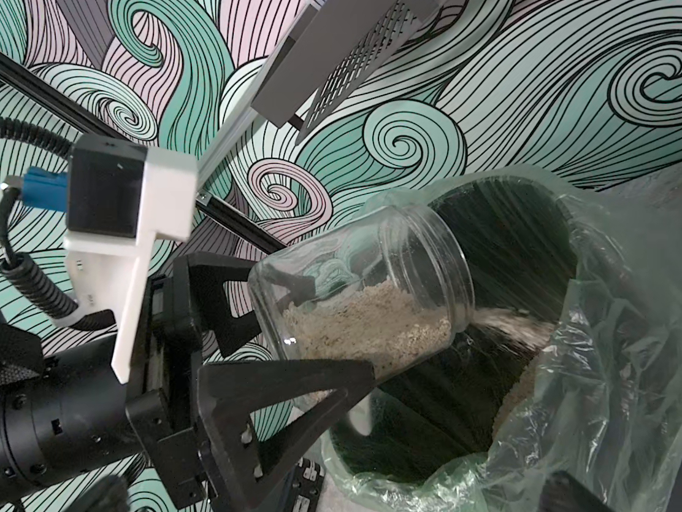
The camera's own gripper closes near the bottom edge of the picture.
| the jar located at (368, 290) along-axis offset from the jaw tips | 12.4 centimeters |
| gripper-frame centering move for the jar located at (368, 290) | right by 2.2 centimeters and down by 2.2 centimeters |
